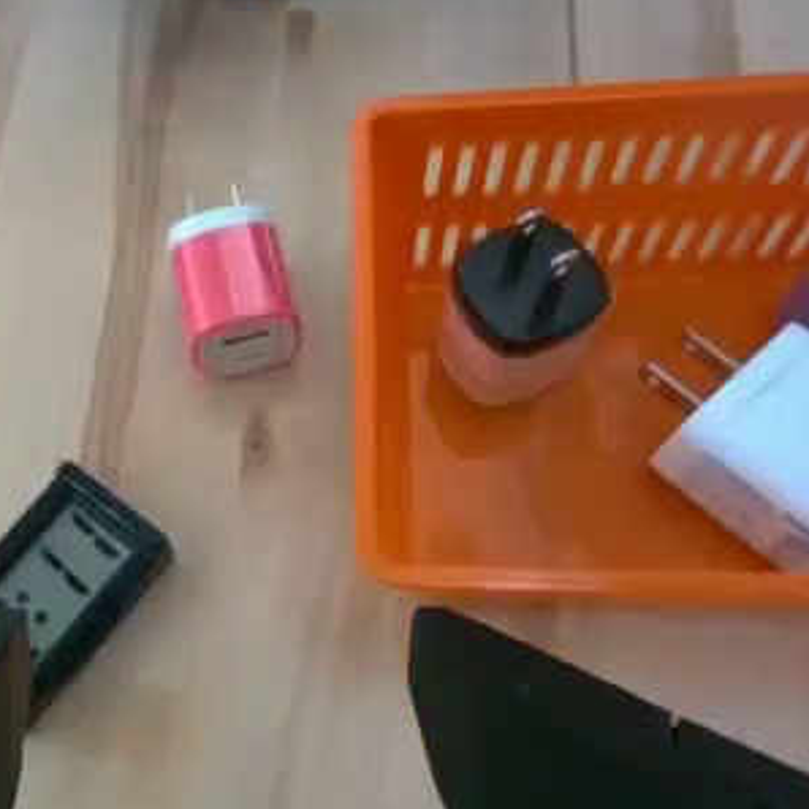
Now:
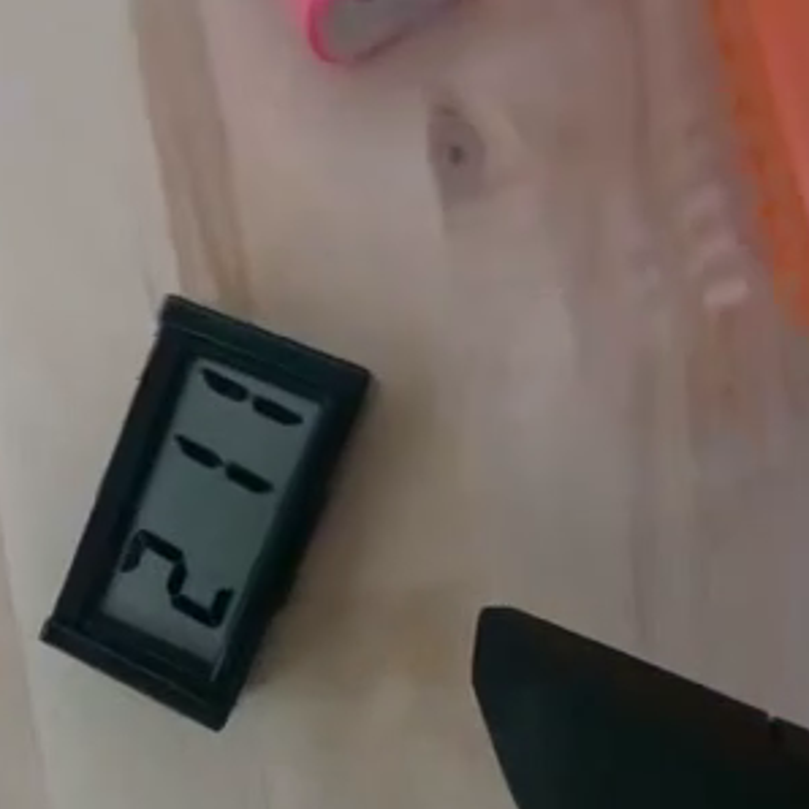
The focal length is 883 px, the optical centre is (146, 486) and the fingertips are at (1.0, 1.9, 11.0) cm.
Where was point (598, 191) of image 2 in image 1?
[323, 490]
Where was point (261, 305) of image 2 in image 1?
[121, 489]
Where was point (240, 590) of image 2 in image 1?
[44, 652]
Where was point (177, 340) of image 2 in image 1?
[63, 488]
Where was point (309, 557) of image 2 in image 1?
[102, 649]
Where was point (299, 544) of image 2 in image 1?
[96, 635]
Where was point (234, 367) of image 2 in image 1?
[91, 515]
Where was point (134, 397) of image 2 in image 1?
[23, 515]
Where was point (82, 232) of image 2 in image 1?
[29, 416]
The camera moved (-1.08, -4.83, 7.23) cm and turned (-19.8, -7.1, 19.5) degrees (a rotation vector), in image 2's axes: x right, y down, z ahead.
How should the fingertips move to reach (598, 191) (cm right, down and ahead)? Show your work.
Same point in image 1: (323, 490)
Lens distortion: small
Without the rotation = (323, 490) rotated by (19.8, 7.1, -19.5) degrees = (392, 85)
Parallax in x = 392 − 598 = -206 px
Pixels from centre = 392 − 146 = 246 px
Depth = (focal length × move right − pixels from centre × move ahead) / parallax = (883 × (-1.08) − 246 × 7.23) / (-206) = (-953.64 − 1778.58) / (-206) = -2732.22 / (-206) = 13.3 cm
Right of the camera = (x − centre x) × depth / focal length = (598 − 146) × 13.3 / 883 = 6.8 cm
Down from the camera = (y − centre y) × depth / focal length = (191 − 486) × 13.3 / 883 = -4.4 cm
From the fingertips = (right, down, depth) − fingertips = (6.8, -4.4, 13.3) − (1.0, 1.9, 11.0) = (5.8, -6.3, 2.3) cm
Between the fingers? no
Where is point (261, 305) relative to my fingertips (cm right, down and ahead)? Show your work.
Same point in image 1: (121, 489)
Lens distortion: small
Without the rotation = (121, 489) rotated by (19.8, 7.1, -19.5) degrees = (180, 166)
Parallax in y = 166 − 305 = -139 px
Pixels from centre = 166 − 486 = -320 px
Depth = (focal length × move down − pixels from centre × move ahead) / parallax = (883 × (-4.83) − (-320) × 7.23) / (-139) = (-4264.89 − (-2313.6)) / (-139) = -1951.29 / (-139) = 14.0 cm
Right of the camera = (x − centre x) × depth / focal length = (261 − 146) × 14.0 / 883 = 1.8 cm
Down from the camera = (y − centre y) × depth / focal length = (305 − 486) × 14.0 / 883 = -2.9 cm
From the fingertips = (right, down, depth) − fingertips = (1.8, -2.9, 14.0) − (1.0, 1.9, 11.0) = (0.8, -4.8, 3.0) cm
Between the fingers? no
